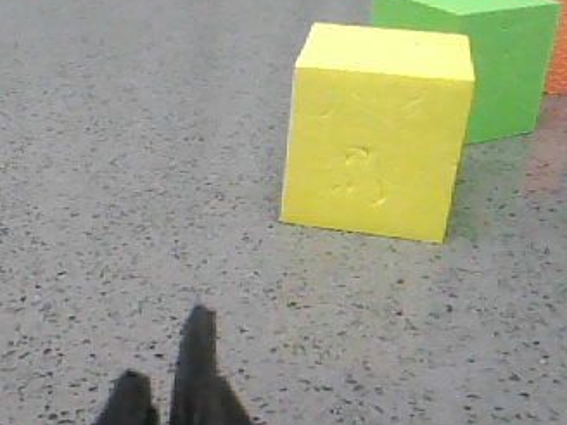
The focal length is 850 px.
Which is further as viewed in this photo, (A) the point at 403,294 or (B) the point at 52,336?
(A) the point at 403,294

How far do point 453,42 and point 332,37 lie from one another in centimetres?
4.5

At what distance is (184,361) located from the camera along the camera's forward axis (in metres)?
0.124

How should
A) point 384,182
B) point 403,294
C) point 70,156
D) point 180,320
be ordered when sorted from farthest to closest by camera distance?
point 70,156
point 384,182
point 403,294
point 180,320

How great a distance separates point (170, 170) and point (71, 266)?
9.1 cm

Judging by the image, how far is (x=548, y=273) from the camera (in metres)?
0.304

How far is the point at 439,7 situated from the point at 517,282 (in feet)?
0.467

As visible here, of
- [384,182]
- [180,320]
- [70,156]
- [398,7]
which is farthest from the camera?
[398,7]

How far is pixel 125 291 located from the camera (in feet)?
0.890

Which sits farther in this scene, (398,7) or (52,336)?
(398,7)

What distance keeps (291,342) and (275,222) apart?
78 millimetres

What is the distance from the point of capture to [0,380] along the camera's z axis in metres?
0.224

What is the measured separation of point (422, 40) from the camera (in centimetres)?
33.1

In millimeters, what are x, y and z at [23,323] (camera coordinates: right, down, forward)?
(-79, 34, 249)

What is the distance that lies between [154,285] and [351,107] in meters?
0.092

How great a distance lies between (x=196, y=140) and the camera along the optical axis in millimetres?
394

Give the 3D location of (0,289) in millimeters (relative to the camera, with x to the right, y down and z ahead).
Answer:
(-91, 25, 266)

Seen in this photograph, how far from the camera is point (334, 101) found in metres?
0.300

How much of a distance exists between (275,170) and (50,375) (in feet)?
0.544

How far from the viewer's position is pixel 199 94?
0.455 metres

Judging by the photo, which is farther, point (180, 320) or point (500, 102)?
point (500, 102)

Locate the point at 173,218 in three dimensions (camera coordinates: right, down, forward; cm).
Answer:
(-4.2, 0.2, 32.0)

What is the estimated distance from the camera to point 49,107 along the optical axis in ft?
1.374
